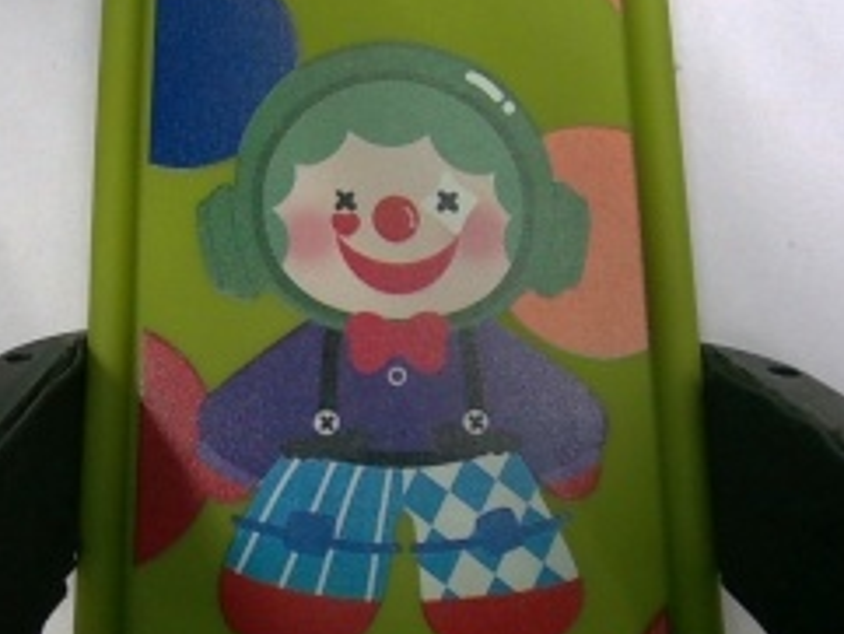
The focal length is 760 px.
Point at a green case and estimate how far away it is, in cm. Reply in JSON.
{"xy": [397, 558], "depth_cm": 7.9}
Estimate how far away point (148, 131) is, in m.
0.089
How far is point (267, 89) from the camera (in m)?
0.089
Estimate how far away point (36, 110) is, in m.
0.110
